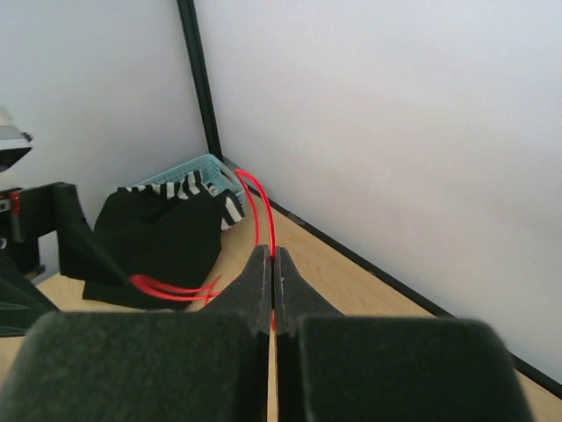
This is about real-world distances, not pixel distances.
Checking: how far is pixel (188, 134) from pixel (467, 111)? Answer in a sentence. Pixel (467, 111) lies at a distance from pixel (188, 134) of about 728 millimetres.
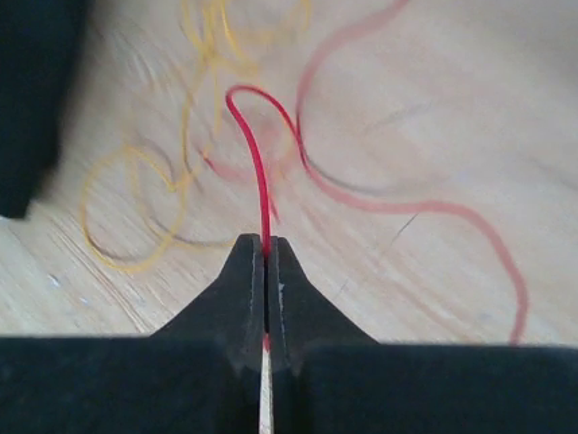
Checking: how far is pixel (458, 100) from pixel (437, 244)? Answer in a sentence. Pixel (437, 244) lies at a distance from pixel (458, 100) of about 79 millimetres.
